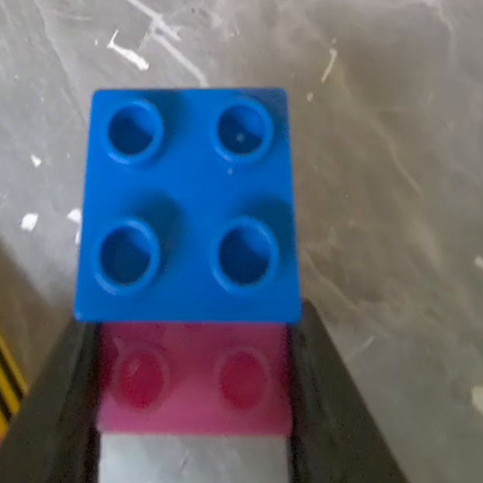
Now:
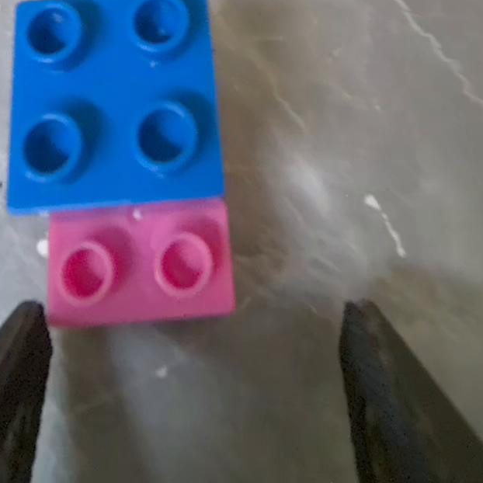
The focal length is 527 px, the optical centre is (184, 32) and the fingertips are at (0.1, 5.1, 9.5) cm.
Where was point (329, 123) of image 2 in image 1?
[443, 190]
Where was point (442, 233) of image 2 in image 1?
out of view
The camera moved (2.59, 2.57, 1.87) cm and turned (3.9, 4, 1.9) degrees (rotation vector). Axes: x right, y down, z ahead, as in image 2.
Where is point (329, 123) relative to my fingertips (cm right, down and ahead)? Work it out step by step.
In image 1: (443, 190)
Lens distortion: small, but non-square pixels can throw off triangulation
Depth by eye ~ 11.6 cm
Right of the camera = (x - centre x) * depth / focal length = (329 - 184) * 11.6 / 527 = 3.2 cm
Down from the camera = (y - centre y) * depth / focal length = (123 - 32) * 11.6 / 527 = 2.0 cm
From the fingertips = (right, down, depth) - fingertips = (3.2, 2.0, 11.6) - (0.1, 5.1, 9.5) = (3.1, -3.1, 2.1) cm
Between the fingers? no
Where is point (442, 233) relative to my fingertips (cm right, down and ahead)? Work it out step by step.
In image 1: out of view, so can't triangulate
Depth by eye ~ 10.8 cm
Right of the camera ~ 5.3 cm
Down from the camera ~ 3.8 cm
From the fingertips = (right, down, depth) - fingertips = (5.3, 3.8, 10.8) - (0.1, 5.1, 9.5) = (5.2, -1.3, 1.3) cm
Between the fingers? no
